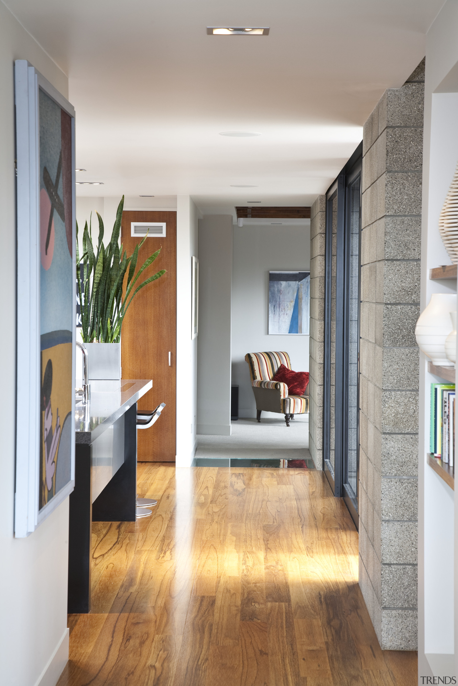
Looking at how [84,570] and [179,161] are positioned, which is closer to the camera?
[84,570]

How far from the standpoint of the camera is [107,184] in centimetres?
546

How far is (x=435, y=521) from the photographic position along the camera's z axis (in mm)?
2119

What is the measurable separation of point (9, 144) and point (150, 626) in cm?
219

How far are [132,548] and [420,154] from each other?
2808 millimetres

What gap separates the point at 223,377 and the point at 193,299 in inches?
62.9

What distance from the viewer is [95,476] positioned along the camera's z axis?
3.36 m

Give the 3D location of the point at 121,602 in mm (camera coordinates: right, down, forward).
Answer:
(-547, 1315, 3205)

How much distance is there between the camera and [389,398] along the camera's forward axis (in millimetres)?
2709

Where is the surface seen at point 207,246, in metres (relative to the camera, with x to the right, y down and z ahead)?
(-0.25, -1.15, 7.49)

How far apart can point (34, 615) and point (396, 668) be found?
1.46 m

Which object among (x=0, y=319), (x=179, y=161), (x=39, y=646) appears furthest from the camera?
(x=179, y=161)

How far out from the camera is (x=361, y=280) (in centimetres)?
346

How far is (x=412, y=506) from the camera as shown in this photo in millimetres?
2723

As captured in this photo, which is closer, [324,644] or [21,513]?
[21,513]

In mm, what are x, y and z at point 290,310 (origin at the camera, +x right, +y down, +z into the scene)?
(912, -478, 9312)

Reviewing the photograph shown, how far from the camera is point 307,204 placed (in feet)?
21.0

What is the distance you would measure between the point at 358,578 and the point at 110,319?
230 centimetres

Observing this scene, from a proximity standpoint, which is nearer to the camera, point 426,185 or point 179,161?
point 426,185

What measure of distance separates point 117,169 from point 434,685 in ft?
12.7

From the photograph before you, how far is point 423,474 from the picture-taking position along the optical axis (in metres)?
2.16

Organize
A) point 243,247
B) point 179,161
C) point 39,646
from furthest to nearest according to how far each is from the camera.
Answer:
point 243,247, point 179,161, point 39,646

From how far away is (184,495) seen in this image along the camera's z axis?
16.7 ft
